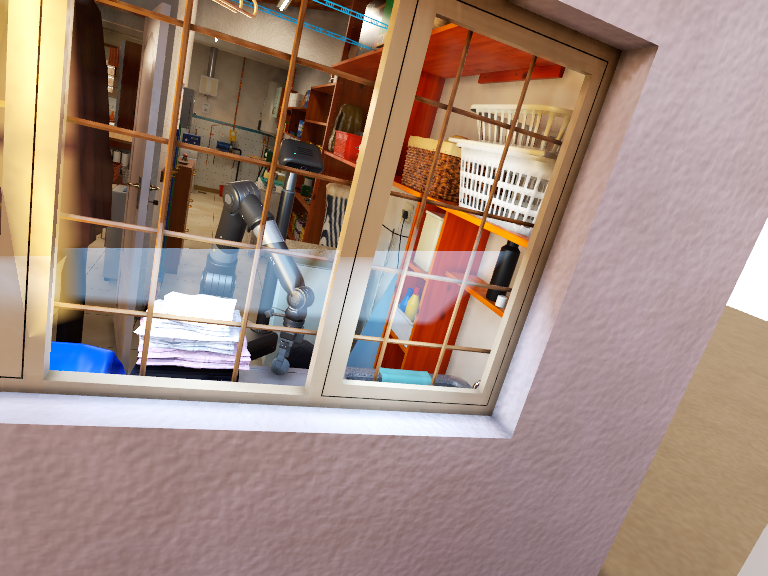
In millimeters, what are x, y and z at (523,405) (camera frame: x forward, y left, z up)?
(1208, -348, -293)

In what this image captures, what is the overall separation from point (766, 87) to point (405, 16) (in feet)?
2.80

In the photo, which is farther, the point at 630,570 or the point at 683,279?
the point at 630,570

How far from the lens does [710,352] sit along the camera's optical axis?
7.25 metres

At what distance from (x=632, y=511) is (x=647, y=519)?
0.274 feet

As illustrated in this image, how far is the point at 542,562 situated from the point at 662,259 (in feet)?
3.14

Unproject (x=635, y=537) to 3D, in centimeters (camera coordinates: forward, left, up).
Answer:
(264.8, -137.7, -136.6)

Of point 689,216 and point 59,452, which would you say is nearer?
point 59,452

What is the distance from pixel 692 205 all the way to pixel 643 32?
42.7 centimetres

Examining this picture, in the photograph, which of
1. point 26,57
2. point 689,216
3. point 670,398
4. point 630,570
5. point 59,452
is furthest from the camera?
point 630,570

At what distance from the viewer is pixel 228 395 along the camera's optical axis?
106.3cm

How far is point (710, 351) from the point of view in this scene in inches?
287.78

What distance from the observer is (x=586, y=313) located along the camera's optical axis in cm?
116.7

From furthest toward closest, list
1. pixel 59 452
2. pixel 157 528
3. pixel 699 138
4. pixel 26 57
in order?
pixel 699 138
pixel 157 528
pixel 59 452
pixel 26 57

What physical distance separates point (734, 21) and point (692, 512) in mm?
3052

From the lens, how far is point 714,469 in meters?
3.66

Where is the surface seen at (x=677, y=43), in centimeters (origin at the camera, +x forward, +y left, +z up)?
(99.1, -60.1, 50.1)

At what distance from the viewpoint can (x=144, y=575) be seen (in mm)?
1037

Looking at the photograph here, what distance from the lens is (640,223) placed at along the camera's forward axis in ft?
3.68

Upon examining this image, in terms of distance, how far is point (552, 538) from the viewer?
1427 mm

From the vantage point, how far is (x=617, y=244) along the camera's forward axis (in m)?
1.12

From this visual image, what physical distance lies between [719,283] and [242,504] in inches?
51.31

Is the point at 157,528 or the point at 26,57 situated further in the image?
the point at 157,528
